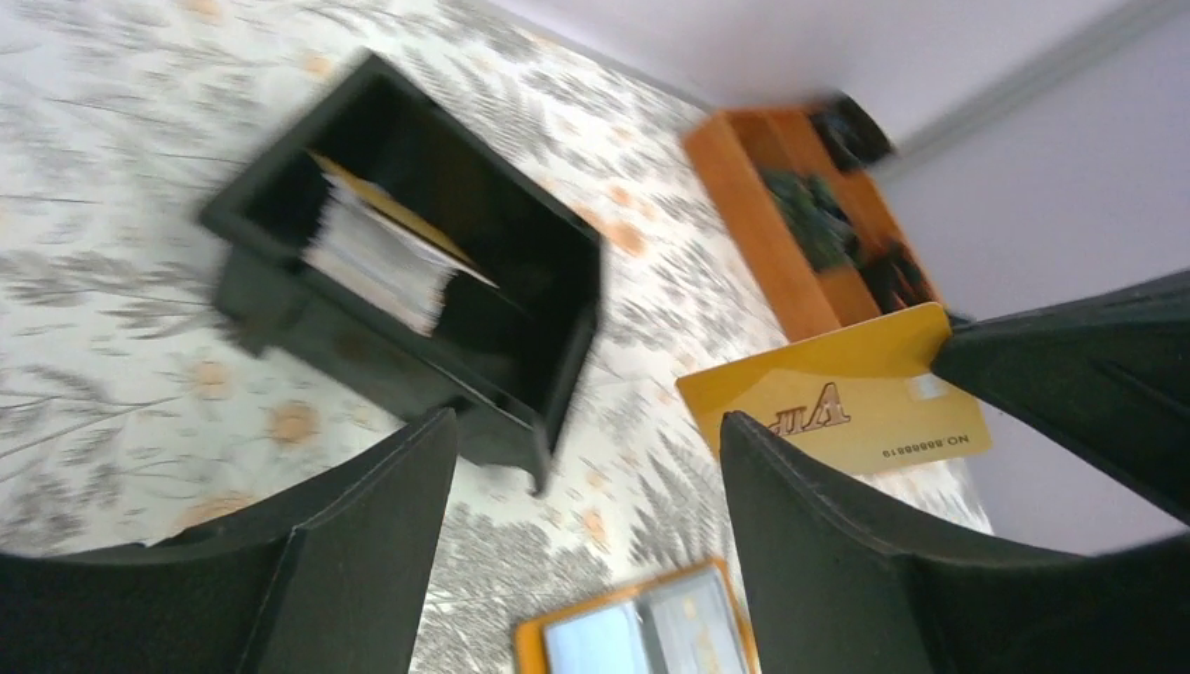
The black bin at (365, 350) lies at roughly 9.4 in from the camera.
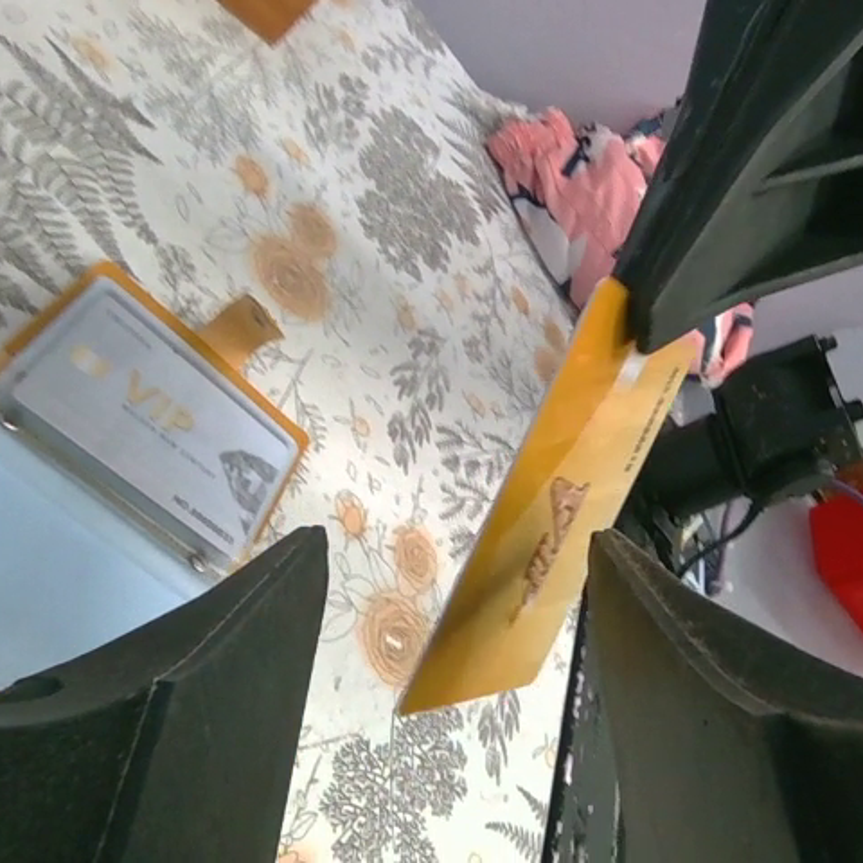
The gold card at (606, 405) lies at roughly 5.8 in from the camera.
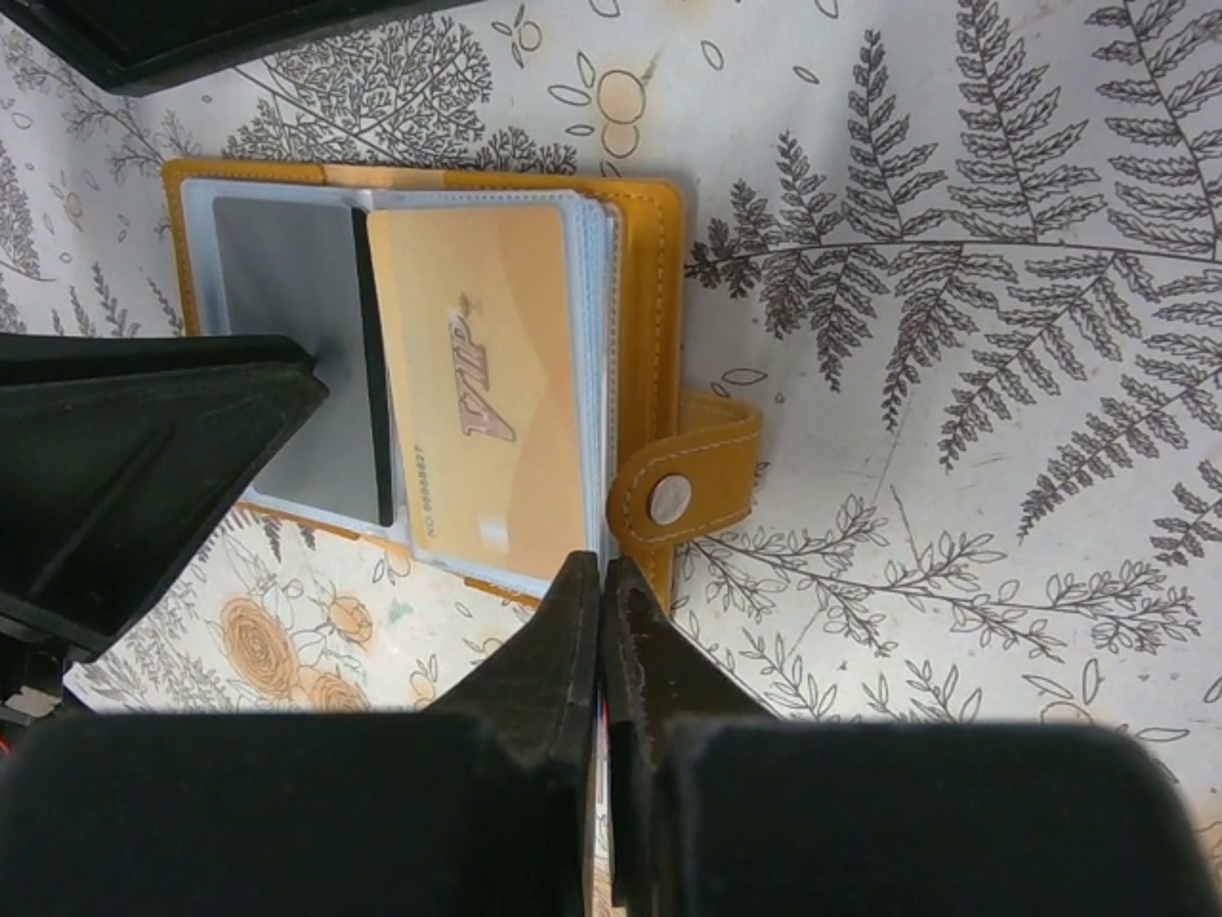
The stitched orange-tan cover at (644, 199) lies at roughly 6.3 in from the camera.
